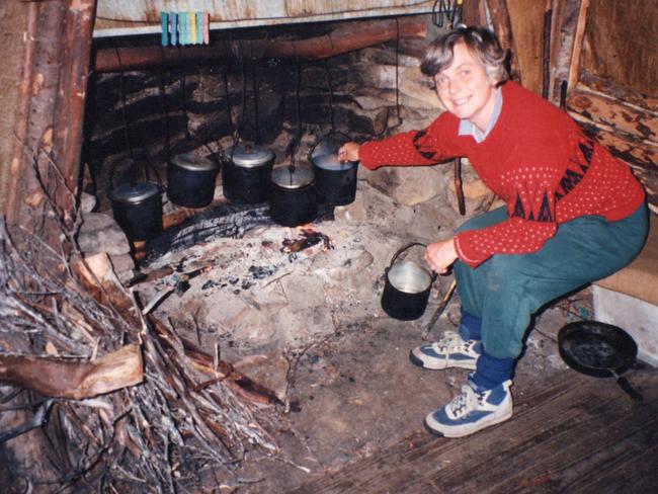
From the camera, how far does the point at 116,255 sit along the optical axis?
2562 mm

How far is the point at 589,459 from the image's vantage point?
2521 mm

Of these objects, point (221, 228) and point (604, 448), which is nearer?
point (604, 448)

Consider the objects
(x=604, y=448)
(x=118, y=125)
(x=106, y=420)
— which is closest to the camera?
(x=106, y=420)

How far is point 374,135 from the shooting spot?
12.4 ft

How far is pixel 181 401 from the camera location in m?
2.39

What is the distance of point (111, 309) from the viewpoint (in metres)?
2.30

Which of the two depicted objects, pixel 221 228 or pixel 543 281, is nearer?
pixel 543 281

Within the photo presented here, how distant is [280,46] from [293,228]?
1.19 m

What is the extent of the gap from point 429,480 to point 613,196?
5.40 feet

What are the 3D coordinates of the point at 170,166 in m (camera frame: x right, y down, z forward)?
(-0.95, -0.48, 3.07)

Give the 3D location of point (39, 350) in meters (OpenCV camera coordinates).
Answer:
(-1.24, 0.44, 2.19)

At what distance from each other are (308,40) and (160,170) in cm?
128

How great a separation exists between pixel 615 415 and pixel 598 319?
0.73 metres

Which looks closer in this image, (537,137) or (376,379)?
(537,137)

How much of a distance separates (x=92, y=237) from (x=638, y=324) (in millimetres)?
3090

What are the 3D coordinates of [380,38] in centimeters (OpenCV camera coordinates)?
(34, -138, 341)

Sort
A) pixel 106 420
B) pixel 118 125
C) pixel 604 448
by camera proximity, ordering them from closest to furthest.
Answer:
1. pixel 106 420
2. pixel 604 448
3. pixel 118 125

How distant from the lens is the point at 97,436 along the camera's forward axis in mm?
2234

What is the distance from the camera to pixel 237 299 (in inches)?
129

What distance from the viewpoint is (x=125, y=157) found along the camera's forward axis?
318 cm

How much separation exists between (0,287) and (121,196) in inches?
34.5

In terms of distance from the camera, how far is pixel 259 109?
139 inches
